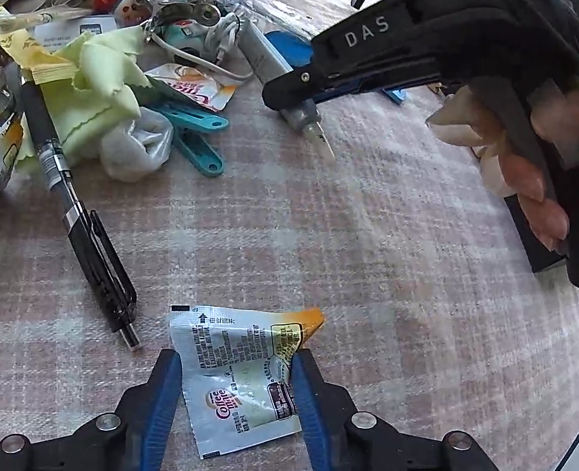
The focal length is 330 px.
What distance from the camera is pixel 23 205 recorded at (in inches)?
4.76

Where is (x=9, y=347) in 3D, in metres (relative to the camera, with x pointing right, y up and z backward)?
(-0.113, -0.044, -0.093)

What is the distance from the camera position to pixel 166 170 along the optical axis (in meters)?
0.155

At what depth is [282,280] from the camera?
0.149 metres

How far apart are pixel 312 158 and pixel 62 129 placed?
0.443 feet

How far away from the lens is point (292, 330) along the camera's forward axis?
0.393 ft

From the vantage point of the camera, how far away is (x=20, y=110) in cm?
13.0

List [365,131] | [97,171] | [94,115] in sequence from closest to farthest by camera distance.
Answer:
[94,115] → [97,171] → [365,131]

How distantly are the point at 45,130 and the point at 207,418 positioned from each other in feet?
0.452

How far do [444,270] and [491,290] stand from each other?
0.165ft

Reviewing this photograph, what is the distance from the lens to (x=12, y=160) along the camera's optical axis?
99 mm

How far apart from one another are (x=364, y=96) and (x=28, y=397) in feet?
0.944

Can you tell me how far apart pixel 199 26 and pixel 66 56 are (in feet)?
0.316

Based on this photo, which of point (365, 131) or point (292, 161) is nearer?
point (292, 161)

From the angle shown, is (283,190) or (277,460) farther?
(283,190)

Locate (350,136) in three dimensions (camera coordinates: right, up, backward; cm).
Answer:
(4.2, 6.6, -21.4)

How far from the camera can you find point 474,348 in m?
0.173

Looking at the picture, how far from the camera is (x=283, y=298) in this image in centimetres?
14.5

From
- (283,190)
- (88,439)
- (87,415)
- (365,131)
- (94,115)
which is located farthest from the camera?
(365,131)

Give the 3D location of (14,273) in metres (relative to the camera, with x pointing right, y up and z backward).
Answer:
(-0.119, -0.013, -0.107)

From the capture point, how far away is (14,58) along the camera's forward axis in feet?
0.331

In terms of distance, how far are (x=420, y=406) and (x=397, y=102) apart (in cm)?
23.4
